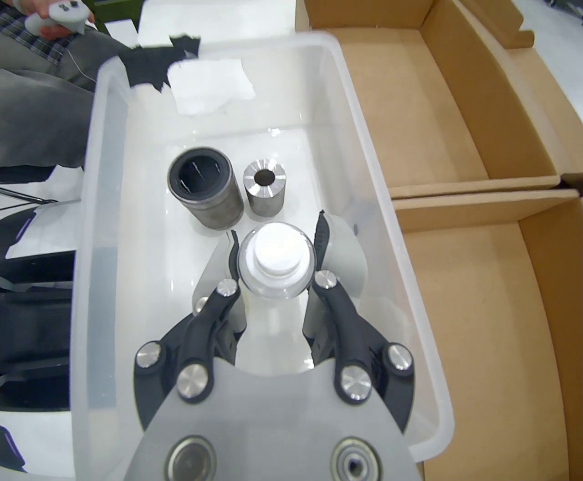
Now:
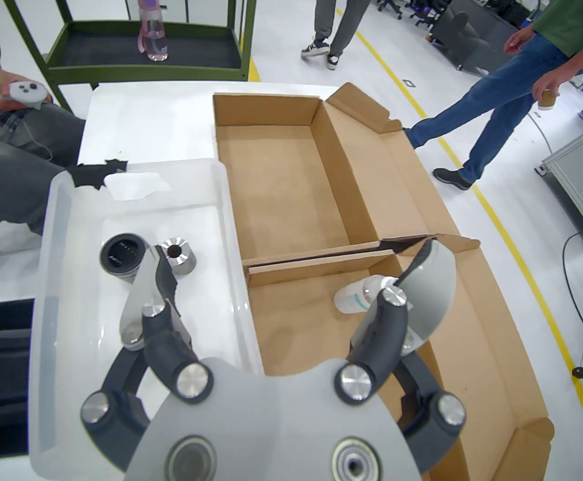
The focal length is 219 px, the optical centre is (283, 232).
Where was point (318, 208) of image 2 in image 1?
[443, 136]
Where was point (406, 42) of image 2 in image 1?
out of view
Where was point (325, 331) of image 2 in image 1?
[464, 305]
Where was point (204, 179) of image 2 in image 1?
[300, 77]
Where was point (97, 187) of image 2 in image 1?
[158, 88]
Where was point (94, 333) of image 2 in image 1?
[162, 285]
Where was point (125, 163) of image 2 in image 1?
[197, 42]
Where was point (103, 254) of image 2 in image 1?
[172, 175]
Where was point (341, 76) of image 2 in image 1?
hidden
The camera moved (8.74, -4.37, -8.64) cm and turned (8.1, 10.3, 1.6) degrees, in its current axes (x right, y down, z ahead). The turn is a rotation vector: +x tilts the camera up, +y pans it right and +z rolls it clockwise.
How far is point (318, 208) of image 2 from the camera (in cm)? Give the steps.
In image 1: (443, 136)
Lens distortion: too large to triangulate
Depth ≈ 39.8 cm
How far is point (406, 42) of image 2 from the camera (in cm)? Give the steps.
In image 1: out of view, so can't triangulate
Depth ≈ 246.5 cm
